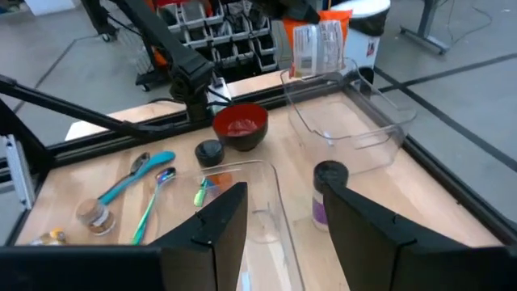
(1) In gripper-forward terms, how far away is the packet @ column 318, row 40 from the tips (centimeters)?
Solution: 36.9
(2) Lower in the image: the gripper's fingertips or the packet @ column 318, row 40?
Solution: the gripper's fingertips
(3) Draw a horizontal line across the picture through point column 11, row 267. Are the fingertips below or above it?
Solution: above
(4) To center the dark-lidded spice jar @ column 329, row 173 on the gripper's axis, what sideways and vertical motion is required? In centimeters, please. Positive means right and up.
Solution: (7.9, -9.3)
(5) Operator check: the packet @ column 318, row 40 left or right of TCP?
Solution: right
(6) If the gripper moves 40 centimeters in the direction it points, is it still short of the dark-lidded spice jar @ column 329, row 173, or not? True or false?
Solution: false
